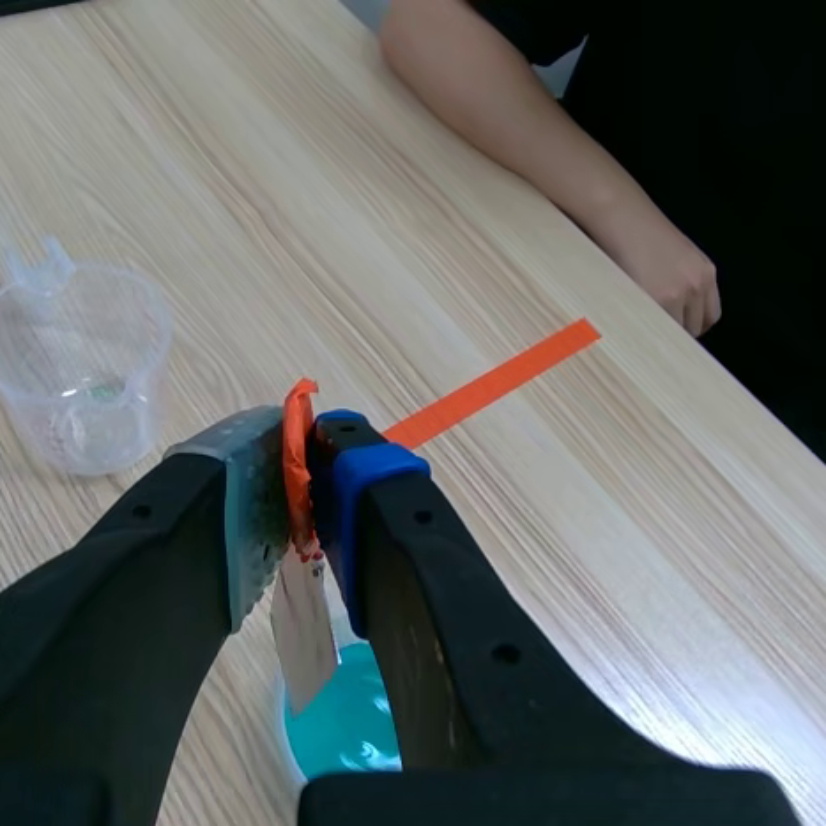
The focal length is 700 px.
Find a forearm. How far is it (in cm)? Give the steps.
Location: (448, 53)
Edge pixels: (483, 151), (545, 88)
Size in the image = sqrt((545 - 483)^2 + (151 - 88)^2) = 88 px
Real size: about 6.9 cm
Depth = focal length * real size / size in the image = 700 * 6.9 / 88 = 54.9 cm
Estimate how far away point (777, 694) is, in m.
0.391
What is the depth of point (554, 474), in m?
0.440
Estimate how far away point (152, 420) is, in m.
0.380
